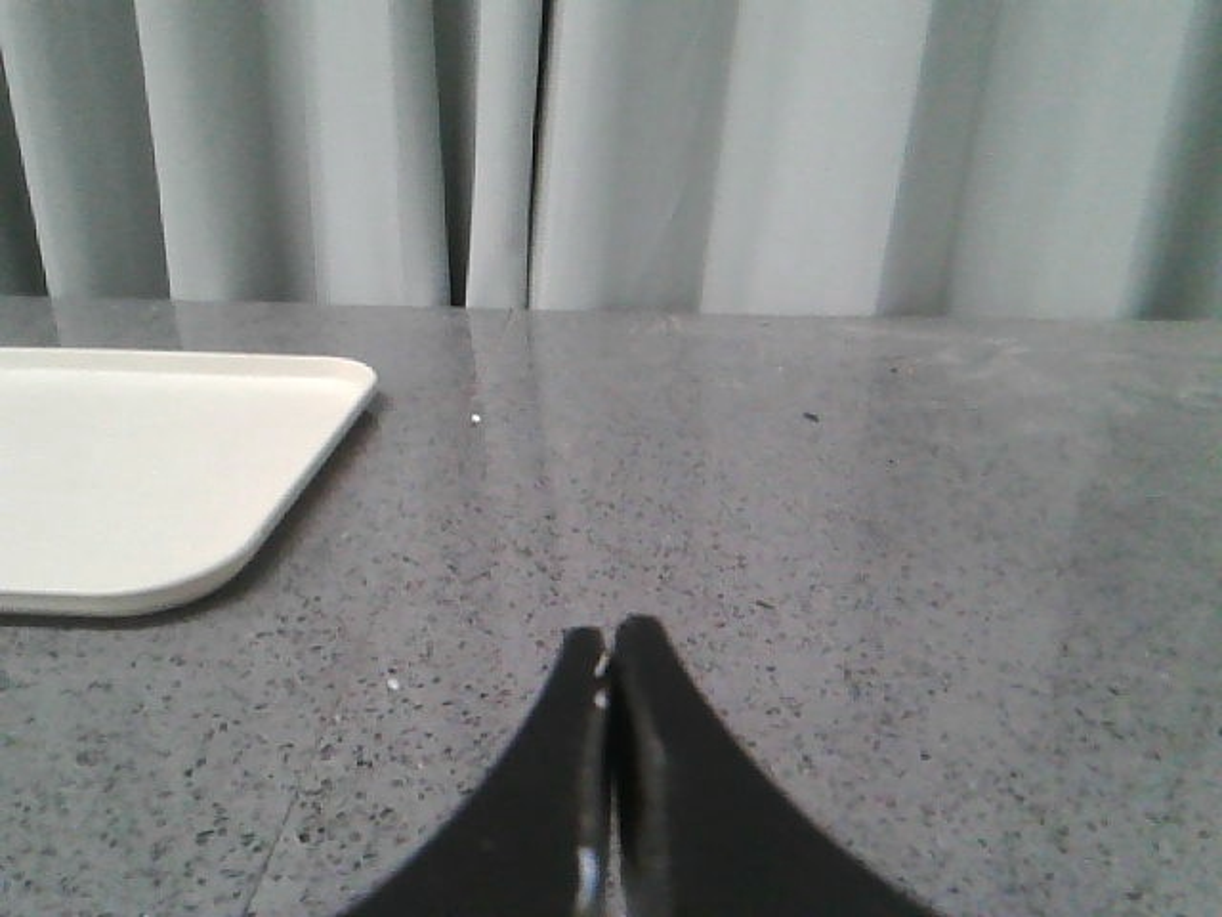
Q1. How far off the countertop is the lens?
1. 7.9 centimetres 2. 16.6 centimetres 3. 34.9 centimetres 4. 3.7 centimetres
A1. 2

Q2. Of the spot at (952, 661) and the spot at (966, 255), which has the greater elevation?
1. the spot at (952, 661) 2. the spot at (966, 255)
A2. 2

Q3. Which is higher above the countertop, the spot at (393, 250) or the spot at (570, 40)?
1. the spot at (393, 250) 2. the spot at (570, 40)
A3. 2

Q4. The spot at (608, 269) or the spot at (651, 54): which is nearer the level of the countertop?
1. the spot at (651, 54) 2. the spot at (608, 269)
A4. 2

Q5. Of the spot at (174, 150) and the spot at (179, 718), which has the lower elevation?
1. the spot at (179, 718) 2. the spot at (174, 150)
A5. 1

